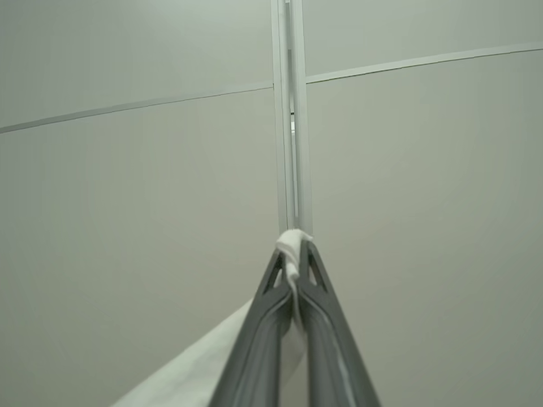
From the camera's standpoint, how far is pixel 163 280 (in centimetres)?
66.6

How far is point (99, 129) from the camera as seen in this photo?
76.3 cm

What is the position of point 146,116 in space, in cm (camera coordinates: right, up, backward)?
(-31.1, 21.4, -73.4)

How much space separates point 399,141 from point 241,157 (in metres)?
0.343

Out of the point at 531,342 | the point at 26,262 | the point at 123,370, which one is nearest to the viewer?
the point at 531,342

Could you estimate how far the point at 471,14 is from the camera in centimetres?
54.4

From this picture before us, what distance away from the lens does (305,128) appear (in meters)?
0.623

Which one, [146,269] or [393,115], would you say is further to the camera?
[146,269]

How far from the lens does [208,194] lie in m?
0.665

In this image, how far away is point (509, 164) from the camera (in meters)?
0.500

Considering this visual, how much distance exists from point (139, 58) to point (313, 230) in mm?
626

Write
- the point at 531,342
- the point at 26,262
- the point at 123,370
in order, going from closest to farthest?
the point at 531,342
the point at 123,370
the point at 26,262

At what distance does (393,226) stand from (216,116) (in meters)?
0.470

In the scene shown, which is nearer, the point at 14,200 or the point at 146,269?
the point at 146,269

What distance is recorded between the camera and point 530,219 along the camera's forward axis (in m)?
0.484

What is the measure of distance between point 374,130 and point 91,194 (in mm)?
703

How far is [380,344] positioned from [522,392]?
266 millimetres

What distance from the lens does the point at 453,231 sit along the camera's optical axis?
0.518 m

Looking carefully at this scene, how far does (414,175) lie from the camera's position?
548 millimetres

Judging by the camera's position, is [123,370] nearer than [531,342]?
No

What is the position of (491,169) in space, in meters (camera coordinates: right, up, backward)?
(0.424, 0.068, -0.510)

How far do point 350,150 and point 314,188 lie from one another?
11.1cm

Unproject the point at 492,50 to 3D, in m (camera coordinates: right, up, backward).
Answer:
(0.436, 0.305, -0.530)
